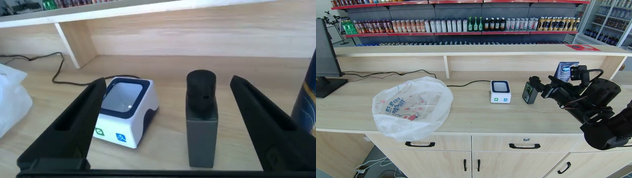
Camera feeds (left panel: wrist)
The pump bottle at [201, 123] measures 3 cm across.
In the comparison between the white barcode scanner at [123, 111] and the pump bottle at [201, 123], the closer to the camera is the pump bottle.
